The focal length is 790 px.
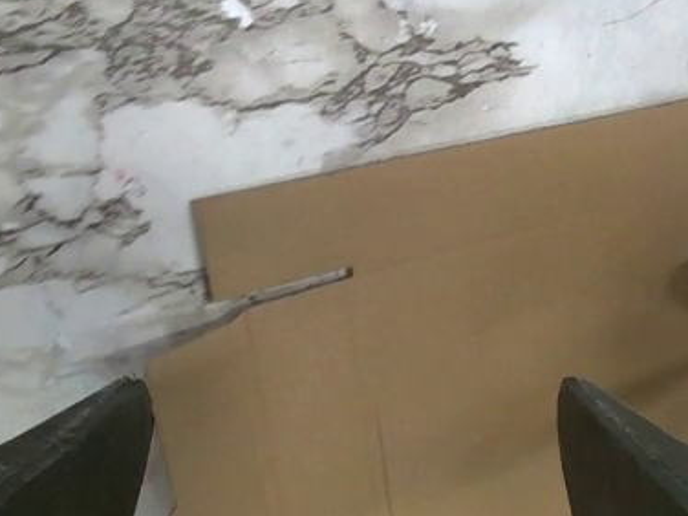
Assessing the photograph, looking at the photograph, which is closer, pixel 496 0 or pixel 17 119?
pixel 17 119

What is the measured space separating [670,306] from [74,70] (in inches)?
8.41

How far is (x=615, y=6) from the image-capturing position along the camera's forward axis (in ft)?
0.824

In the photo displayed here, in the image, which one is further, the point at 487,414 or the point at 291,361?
the point at 487,414

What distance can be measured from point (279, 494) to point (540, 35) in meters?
0.156

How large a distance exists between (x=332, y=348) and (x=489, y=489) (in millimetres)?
80

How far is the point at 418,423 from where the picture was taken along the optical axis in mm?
240

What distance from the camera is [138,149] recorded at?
0.631 ft

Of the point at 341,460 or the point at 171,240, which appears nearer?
the point at 171,240

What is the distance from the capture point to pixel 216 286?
206mm

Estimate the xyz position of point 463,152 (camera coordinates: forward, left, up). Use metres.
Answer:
(0.234, -0.036, 0.031)

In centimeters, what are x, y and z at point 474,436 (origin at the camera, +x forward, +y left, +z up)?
(25.0, -4.2, -5.7)

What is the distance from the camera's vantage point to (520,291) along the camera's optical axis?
0.819ft

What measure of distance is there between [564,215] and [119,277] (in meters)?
0.140

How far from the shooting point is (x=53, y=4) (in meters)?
0.180

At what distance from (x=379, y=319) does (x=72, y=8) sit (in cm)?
11.2

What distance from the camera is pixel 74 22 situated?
182 millimetres

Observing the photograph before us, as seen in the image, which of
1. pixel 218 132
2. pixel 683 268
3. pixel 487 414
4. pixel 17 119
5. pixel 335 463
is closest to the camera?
pixel 17 119

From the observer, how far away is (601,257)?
263 millimetres

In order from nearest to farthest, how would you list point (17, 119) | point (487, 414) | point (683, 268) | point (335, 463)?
point (17, 119), point (335, 463), point (487, 414), point (683, 268)

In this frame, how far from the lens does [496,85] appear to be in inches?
9.27

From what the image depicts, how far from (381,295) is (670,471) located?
0.453 ft

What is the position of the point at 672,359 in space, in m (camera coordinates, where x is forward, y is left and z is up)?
(0.286, -0.122, -0.038)
